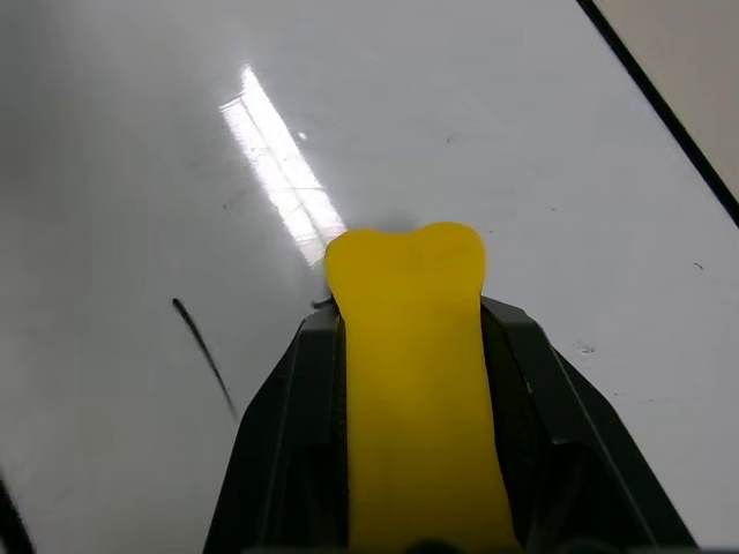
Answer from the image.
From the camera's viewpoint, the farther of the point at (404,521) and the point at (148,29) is the point at (148,29).
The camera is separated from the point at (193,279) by 4 in.
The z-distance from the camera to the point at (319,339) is 3 in.
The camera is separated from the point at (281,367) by 3 in.
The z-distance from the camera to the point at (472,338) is 3 in.
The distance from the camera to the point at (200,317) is 4 in.
